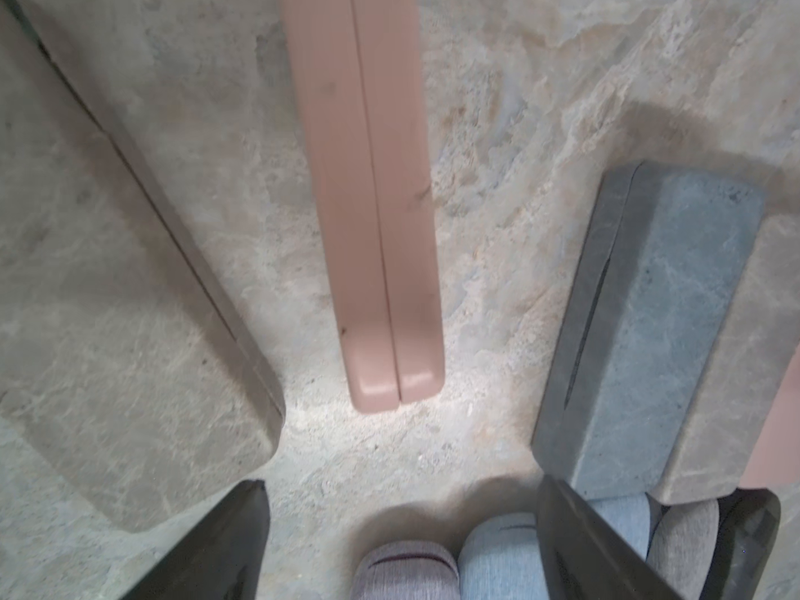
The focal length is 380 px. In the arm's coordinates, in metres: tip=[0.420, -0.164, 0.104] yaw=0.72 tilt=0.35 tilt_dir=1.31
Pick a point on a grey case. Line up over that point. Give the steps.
Grey case: pixel (676, 221)
Going straight down, the gripper lands at: (350, 342)
Gap right in the picture ~ 0.141 m
Gap up in the picture ~ 0.051 m
Picture right, in the arm's axes = (cos(yaw), sin(yaw)) = (cos(0.72), sin(0.72)) = (0.752, 0.659)
Picture up, in the arm's axes = (-sin(yaw), cos(yaw)) = (-0.659, 0.752)
Move = gap right * picture right + gap up * picture up = 0.141 * (0.752, 0.659) + 0.051 * (-0.659, 0.752) = (0.072, 0.131) m
Goal = tip + move = (0.420, -0.164) + (0.072, 0.131) = (0.492, -0.033) m
Length of the move = sqrt(0.072**2 + 0.131**2) = 0.149 m
Already lined up (within 0.02 m)? 0.149 >= 0.02, so no
